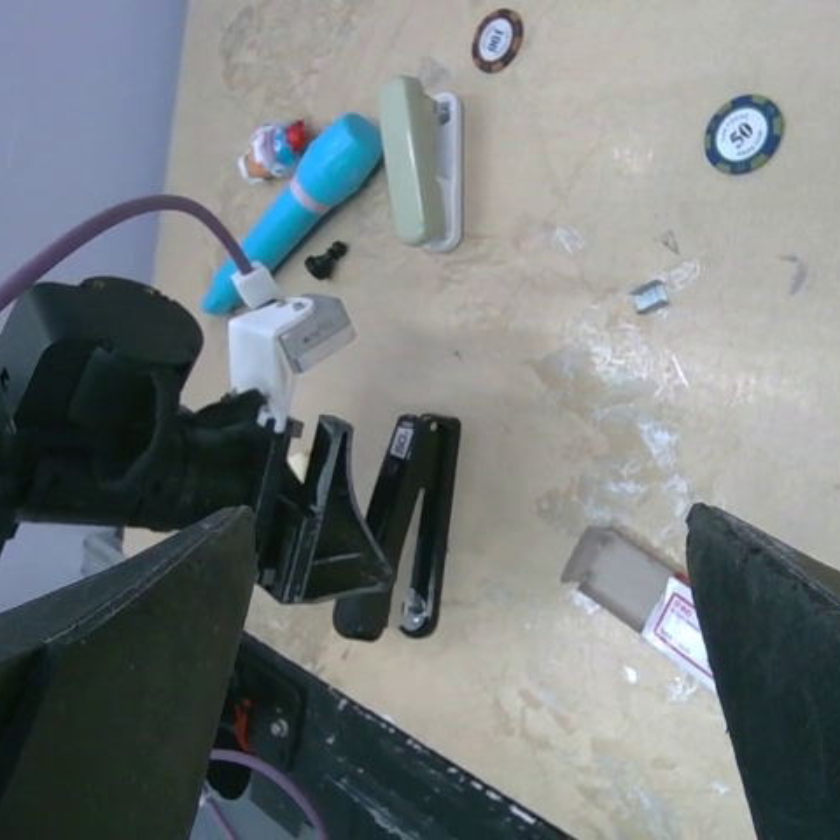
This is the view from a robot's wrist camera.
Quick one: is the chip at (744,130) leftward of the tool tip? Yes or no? No
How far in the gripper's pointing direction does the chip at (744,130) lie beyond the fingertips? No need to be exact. Roughly 29 cm
